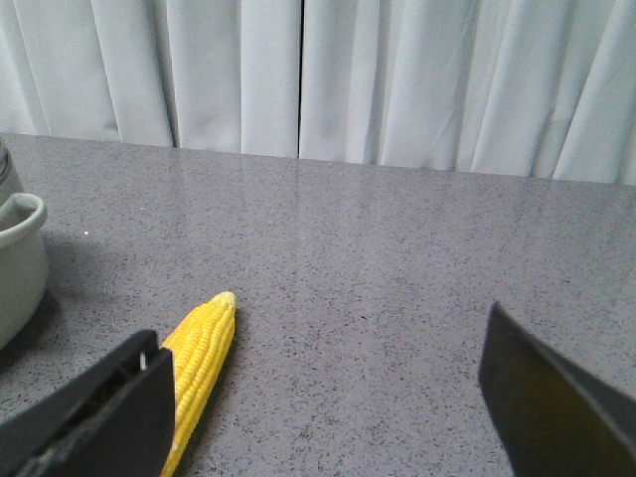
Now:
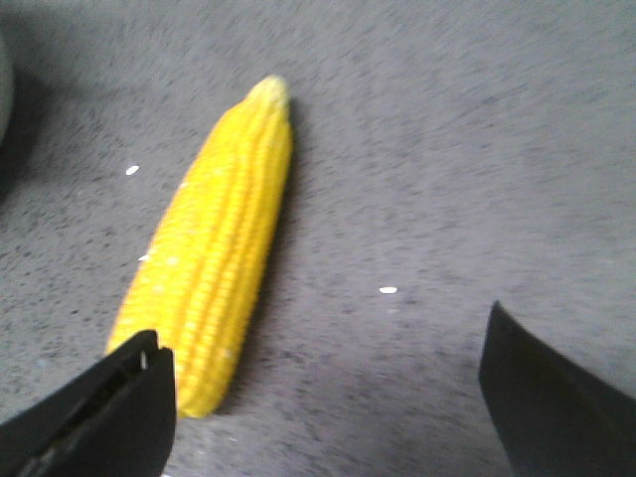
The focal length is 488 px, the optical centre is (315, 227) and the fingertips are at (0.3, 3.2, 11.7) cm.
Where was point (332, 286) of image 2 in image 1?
[251, 425]
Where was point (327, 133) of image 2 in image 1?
[258, 330]
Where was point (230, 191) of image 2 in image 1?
[194, 348]
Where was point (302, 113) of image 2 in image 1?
[243, 318]
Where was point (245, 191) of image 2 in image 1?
[204, 350]
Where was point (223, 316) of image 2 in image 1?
[178, 422]
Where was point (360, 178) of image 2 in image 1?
[277, 358]
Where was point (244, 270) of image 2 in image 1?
[195, 398]
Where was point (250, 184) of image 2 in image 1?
[207, 346]
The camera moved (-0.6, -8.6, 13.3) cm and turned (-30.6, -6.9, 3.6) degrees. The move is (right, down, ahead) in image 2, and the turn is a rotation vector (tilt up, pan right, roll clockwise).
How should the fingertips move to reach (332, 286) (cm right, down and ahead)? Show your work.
Match in image 1: (251, 425)
Lens distortion: small
Without the rotation = (251, 425) rotated by (30.6, 6.9, -3.6) degrees = (317, 155)
Parallax in y = 155 - 286 = -131 px
Pixels from centre = 155 - 227 = -72 px
Depth = (focal length × move down - pixels from centre × move ahead) / parallax = (488 × (-8.6) - (-72) × 13.3) / (-131) = (-4196.8 - (-957.6)) / (-131) = -3239.2 / (-131) = 24.7 cm
Right of the camera = (x - centre x) × depth / focal length = (332 - 315) × 24.7 / 488 = 0.9 cm
Down from the camera = (y - centre y) × depth / focal length = (286 - 227) × 24.7 / 488 = 3.0 cm
From the fingertips = (right, down, depth) - fingertips = (0.9, 3.0, 24.7) - (0.3, 3.2, 11.7) = (0.6, -0.2, 13.0) cm
Between the fingers? no
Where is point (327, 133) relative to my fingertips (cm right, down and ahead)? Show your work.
Match in image 1: (258, 330)
Lens distortion: small
Without the rotation = (258, 330) rotated by (30.6, 6.9, -3.6) degrees = (316, 64)
Parallax in y = 64 - 133 = -69 px
Pixels from centre = 64 - 227 = -163 px
Depth = (focal length × move down - pixels from centre × move ahead) / parallax = (488 × (-8.6) - (-163) × 13.3) / (-69) = (-4196.8 - (-2167.9)) / (-69) = -2028.9 / (-69) = 29.4 cm
Right of the camera = (x - centre x) × depth / focal length = (327 - 315) × 29.4 / 488 = 0.7 cm
Down from the camera = (y - centre y) × depth / focal length = (133 - 227) × 29.4 / 488 = -5.7 cm
From the fingertips = (right, down, depth) - fingertips = (0.7, -5.7, 29.4) - (0.3, 3.2, 11.7) = (0.4, -8.9, 17.7) cm
Between the fingers? no
